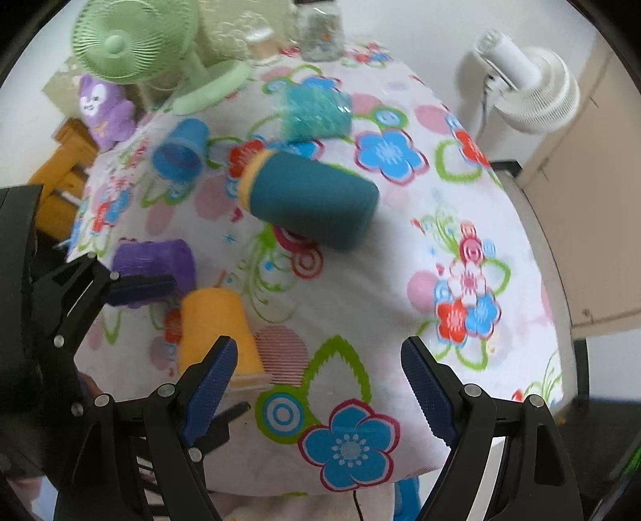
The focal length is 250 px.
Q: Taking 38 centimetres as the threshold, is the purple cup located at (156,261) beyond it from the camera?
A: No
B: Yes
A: A
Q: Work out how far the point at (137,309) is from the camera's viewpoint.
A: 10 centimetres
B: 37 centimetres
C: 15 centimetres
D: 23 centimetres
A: D
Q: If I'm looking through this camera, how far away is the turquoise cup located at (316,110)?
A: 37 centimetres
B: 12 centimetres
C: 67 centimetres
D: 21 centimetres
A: D
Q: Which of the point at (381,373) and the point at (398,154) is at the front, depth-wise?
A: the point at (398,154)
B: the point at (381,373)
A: B
